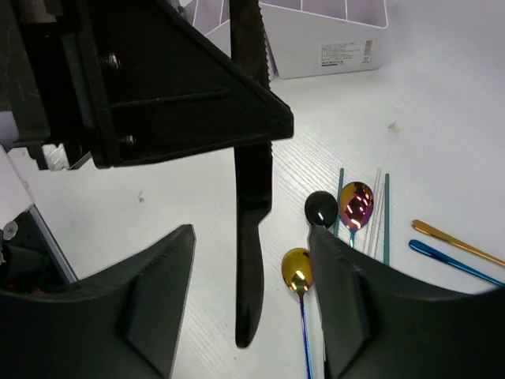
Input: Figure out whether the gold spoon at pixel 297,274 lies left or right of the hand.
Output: Right
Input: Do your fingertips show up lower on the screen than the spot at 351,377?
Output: No
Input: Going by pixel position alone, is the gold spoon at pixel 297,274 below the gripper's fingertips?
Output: Yes
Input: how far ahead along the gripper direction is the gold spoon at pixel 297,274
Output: ~71 mm
